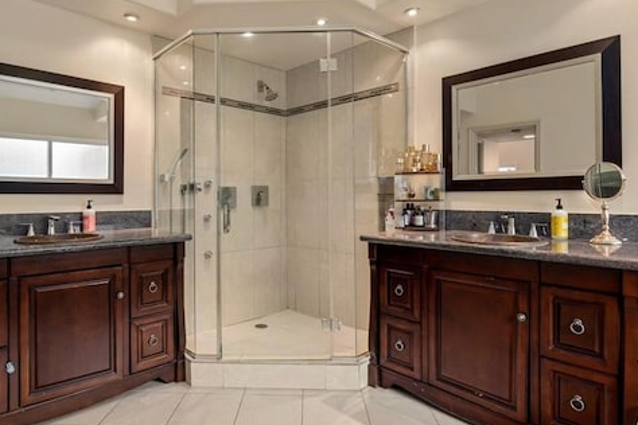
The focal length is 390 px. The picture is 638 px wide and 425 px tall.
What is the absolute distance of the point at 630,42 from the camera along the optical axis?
1987 mm

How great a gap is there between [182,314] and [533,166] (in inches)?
88.7

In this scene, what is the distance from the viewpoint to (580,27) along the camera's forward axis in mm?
2120

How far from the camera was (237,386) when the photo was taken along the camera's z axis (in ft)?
7.55

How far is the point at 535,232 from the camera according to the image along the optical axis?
223 centimetres

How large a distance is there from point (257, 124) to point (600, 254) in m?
2.48

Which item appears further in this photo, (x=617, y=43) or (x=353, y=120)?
(x=353, y=120)

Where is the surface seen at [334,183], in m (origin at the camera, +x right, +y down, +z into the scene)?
(0.10, -0.22, 2.92)

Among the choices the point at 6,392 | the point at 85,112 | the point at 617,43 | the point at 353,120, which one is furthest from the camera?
the point at 353,120

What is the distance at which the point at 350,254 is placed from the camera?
2.93 m

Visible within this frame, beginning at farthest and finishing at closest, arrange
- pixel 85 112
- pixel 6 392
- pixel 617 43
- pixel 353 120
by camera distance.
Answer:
pixel 353 120 → pixel 85 112 → pixel 617 43 → pixel 6 392

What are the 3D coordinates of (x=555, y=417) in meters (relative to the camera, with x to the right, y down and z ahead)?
(0.98, 0.86, 1.73)

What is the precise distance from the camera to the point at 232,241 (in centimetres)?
308

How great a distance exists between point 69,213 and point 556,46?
303cm

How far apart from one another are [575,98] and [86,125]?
289 centimetres

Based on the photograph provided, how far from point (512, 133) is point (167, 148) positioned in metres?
2.29

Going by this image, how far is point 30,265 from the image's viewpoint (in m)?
1.75

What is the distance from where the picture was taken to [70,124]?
2362 mm

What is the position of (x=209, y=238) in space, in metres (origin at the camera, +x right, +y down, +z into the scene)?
(-0.81, 0.19, 2.79)

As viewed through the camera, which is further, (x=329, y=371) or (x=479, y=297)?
(x=329, y=371)

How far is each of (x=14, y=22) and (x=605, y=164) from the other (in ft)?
10.7

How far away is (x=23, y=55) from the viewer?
216 cm
